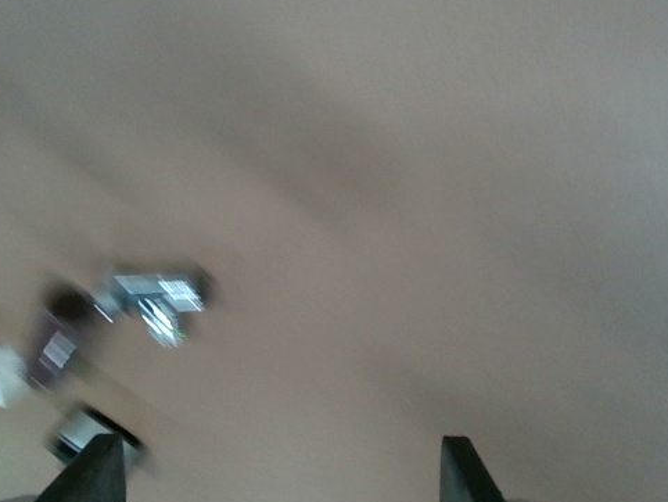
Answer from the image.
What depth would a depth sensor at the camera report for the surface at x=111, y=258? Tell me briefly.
298 mm, roughly.
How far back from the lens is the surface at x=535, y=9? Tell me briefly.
211 mm from the camera.
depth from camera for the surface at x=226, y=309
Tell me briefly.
I'd say 294 mm.
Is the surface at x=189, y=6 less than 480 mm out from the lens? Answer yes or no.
yes
